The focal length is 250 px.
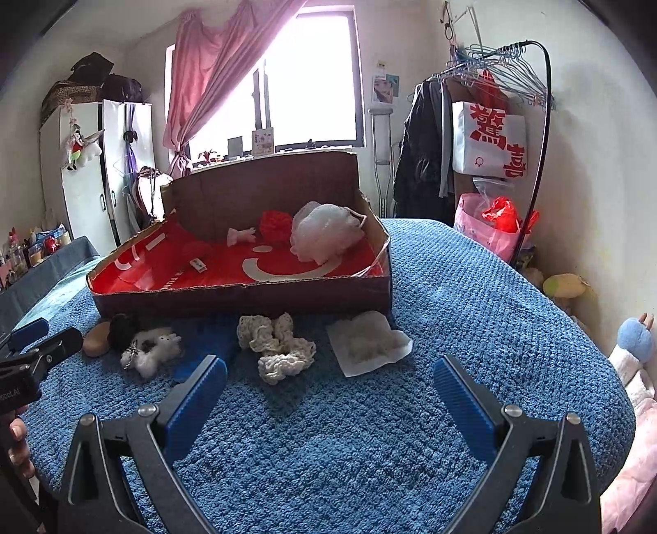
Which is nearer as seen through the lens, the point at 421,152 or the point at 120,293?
the point at 120,293

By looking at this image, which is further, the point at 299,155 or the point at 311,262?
the point at 299,155

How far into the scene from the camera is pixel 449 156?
0.93m

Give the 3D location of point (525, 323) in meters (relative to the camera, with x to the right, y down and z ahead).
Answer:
(0.191, 0.037, 0.188)

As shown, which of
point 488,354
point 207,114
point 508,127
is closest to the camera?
point 488,354

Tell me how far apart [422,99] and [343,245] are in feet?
3.69

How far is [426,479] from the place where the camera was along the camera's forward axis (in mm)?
93

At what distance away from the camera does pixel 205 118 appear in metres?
1.57

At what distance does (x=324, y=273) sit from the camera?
29.5cm

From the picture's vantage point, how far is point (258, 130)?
5.619 ft

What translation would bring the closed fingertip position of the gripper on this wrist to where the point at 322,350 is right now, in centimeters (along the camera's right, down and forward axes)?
(-0.7, 1.3, 6.0)

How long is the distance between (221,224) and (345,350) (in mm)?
369

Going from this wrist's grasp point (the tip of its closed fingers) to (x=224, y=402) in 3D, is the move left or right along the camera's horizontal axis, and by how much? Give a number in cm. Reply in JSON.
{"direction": "left", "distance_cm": 7.2}

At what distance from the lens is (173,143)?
5.330 feet

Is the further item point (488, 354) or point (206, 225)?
point (206, 225)

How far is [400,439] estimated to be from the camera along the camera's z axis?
0.12 meters

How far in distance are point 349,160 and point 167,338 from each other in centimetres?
36.4

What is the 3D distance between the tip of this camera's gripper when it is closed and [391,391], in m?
0.05

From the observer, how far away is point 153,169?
1.50m

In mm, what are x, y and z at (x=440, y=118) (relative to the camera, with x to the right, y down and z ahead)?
(505, -753, 877)

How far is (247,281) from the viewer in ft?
0.95

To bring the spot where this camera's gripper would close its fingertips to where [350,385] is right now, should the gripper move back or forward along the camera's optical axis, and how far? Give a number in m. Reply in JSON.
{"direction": "forward", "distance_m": 0.028}

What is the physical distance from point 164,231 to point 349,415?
1.427 ft

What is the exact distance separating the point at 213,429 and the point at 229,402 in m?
0.02

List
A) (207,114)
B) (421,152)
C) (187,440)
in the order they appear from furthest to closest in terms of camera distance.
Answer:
1. (207,114)
2. (421,152)
3. (187,440)

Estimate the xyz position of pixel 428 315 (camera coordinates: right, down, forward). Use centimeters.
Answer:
(9.1, 2.8, 21.9)

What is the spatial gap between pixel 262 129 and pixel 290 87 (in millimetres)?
436
